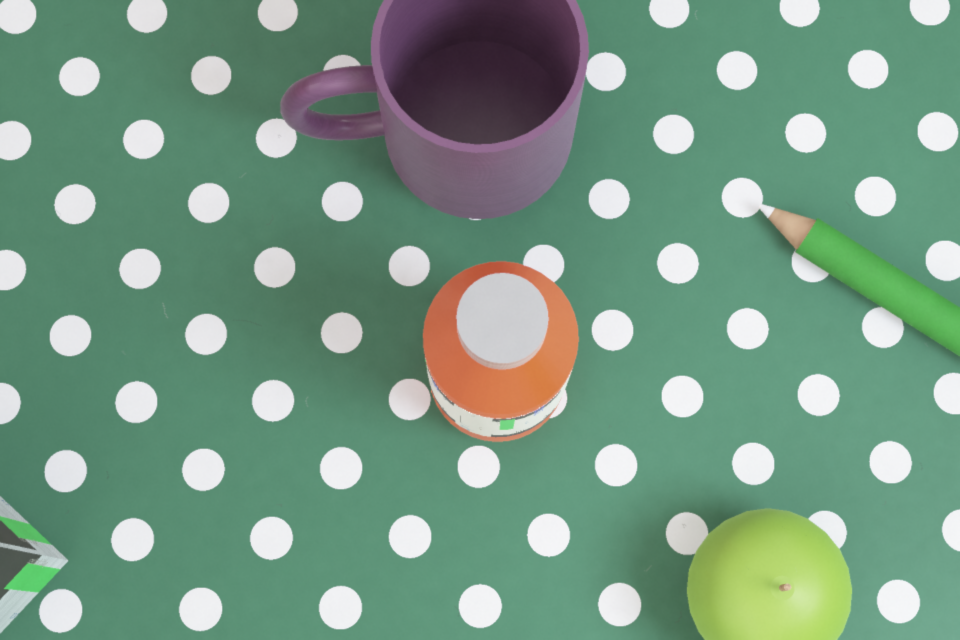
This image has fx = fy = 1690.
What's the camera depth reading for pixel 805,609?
59.5 centimeters, roughly.
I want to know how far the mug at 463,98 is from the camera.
68.2 centimeters or so.
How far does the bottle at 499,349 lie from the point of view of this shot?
I'd estimate 54.9 centimeters.
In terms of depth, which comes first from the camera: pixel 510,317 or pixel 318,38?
Pixel 510,317 is the nearer one.
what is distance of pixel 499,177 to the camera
It's 61.9 centimeters away.
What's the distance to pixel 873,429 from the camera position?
The camera is 66.1 centimeters from pixel 873,429.
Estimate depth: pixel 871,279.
The depth is 65.7 centimeters.
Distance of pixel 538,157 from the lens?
61.4 centimeters or so.
